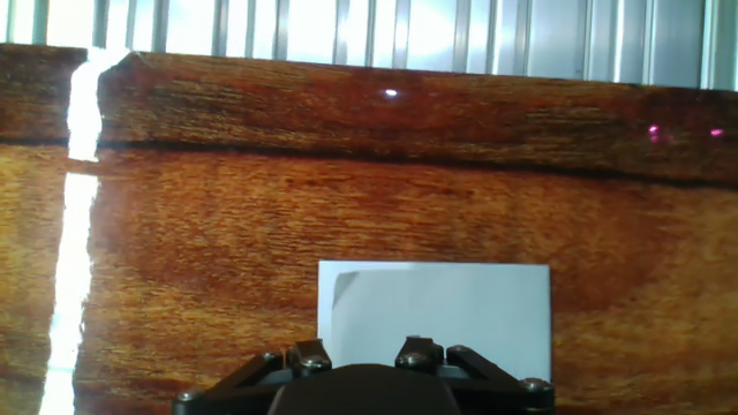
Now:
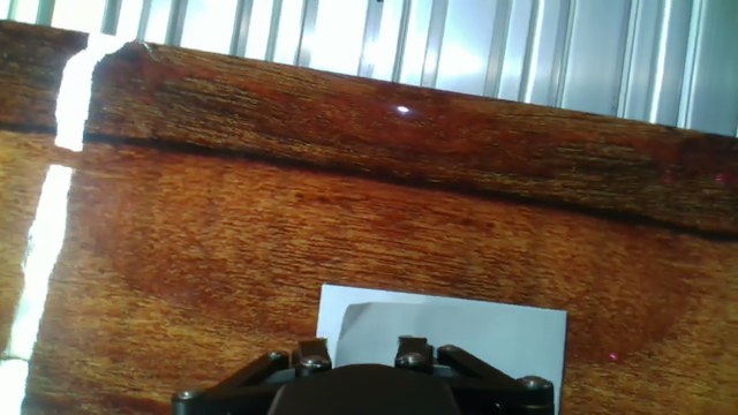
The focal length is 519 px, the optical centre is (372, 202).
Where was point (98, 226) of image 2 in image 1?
[109, 225]
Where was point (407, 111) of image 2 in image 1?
[383, 92]
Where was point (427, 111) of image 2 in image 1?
[400, 91]
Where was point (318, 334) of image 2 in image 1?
[319, 308]
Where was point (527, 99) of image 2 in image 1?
[495, 67]
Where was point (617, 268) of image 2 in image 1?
[594, 221]
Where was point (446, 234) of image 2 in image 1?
[429, 204]
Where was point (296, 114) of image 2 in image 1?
[280, 105]
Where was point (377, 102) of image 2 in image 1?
[353, 86]
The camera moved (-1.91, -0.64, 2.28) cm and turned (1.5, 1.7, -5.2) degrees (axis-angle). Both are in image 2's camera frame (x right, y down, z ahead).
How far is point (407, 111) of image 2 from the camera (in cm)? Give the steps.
Same point in image 1: (383, 92)
Lens distortion: small
With the camera's turn undone = (383, 92) rotated by (-1.5, -1.7, 5.2) degrees = (377, 107)
Shift in x = 377 - 407 = -30 px
Pixels from centre = 377 - 372 = 5 px
Depth = (focal length * move right - pixels from centre * move ahead) / shift = (519 * (-1.91) - 5 * 2.28) / (-30) = (-991.29 - 11.4) / (-30) = -1002.69 / (-30) = 33.4 cm
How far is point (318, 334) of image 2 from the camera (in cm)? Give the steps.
Same point in image 1: (319, 308)
Lens distortion: small
With the camera's turn undone = (319, 308) rotated by (-1.5, -1.7, 5.2) degrees = (293, 317)
Shift in x = 293 - 318 = -25 px
Pixels from centre = 293 - 372 = -79 px
Depth = (focal length * move right - pixels from centre * move ahead) / shift = (519 * (-1.91) - (-79) * 2.28) / (-25) = (-991.29 - (-180.12)) / (-25) = -811.17 / (-25) = 32.4 cm
